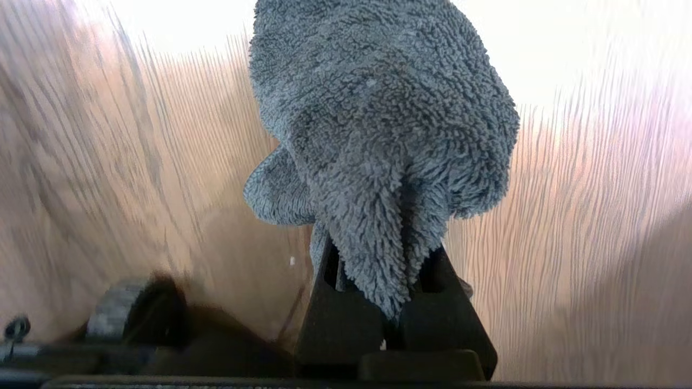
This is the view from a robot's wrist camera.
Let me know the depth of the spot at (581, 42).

Roughly 16.9 inches from the viewpoint.

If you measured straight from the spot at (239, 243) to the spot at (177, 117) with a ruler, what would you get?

It's about 7.7 inches.

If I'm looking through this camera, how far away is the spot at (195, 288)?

It's 21.7 inches away.

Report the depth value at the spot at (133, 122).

The camera is 18.6 inches from the spot at (133, 122).

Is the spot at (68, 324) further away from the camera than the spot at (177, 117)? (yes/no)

Yes.

